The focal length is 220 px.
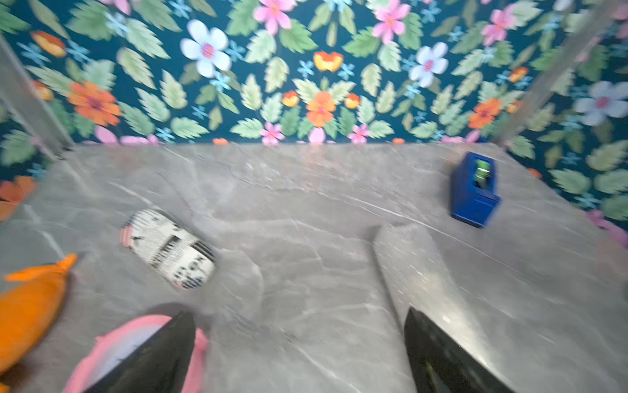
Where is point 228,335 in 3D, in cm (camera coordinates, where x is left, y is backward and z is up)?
(9.4, -27.1, -15.9)

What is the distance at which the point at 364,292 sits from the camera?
1.062ft

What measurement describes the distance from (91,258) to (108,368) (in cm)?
17.9

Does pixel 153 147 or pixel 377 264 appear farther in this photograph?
pixel 153 147

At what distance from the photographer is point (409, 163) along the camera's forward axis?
22.43 inches

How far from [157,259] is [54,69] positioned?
43.5cm

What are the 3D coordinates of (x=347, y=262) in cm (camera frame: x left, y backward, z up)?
(-6.8, -35.5, -9.8)

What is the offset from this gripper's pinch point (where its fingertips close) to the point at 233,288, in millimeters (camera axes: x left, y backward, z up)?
(101, -214, -69)

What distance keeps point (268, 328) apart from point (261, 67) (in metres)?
0.471

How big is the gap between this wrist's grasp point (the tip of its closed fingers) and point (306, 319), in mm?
221

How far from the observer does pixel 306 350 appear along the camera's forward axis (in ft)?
0.882

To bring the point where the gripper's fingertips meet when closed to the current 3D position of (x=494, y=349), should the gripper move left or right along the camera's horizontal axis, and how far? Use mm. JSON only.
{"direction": "right", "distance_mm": 252}

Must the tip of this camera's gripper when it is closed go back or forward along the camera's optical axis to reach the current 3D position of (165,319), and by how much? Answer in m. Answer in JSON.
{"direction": "forward", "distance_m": 0.145}

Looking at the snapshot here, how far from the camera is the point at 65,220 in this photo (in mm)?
354

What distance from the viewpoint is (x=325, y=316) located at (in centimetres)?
29.7

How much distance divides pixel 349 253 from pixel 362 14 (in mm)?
442

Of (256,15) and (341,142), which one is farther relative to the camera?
(341,142)

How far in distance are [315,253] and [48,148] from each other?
1.971 feet

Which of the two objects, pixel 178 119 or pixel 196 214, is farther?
pixel 178 119

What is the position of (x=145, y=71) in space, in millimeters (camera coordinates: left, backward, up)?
(324, -447, 241)

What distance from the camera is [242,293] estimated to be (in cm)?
30.6

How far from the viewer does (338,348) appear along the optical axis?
0.273 m

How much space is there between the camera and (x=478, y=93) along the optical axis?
0.589 meters

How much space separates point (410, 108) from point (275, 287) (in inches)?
21.56

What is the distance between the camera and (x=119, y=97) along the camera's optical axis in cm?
46.8

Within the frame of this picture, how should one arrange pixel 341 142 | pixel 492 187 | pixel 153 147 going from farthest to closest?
pixel 341 142
pixel 153 147
pixel 492 187

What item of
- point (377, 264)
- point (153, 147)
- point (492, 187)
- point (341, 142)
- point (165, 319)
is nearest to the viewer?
point (165, 319)
